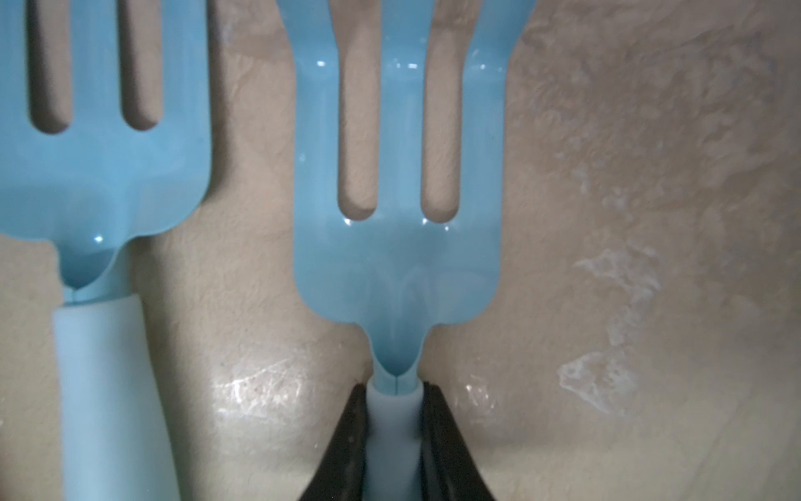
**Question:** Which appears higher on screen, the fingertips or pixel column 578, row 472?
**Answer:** the fingertips

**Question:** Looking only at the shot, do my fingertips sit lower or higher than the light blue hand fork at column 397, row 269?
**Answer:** lower

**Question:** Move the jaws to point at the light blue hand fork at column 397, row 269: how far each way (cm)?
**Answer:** left by 0.0, then up by 4.0

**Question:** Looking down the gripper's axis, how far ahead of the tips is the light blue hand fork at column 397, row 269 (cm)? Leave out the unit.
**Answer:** 1.8

